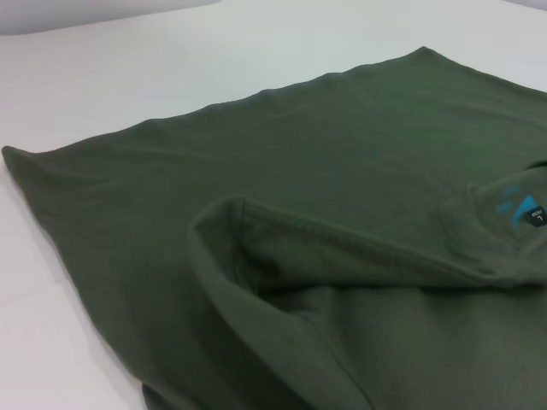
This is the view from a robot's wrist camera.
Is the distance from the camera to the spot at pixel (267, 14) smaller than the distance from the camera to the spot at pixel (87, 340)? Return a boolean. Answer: false
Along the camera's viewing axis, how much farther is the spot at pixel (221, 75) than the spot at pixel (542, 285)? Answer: around 11.9 inches
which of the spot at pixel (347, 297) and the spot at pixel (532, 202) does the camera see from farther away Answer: the spot at pixel (532, 202)
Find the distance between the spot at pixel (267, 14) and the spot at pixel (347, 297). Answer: around 25.3 inches
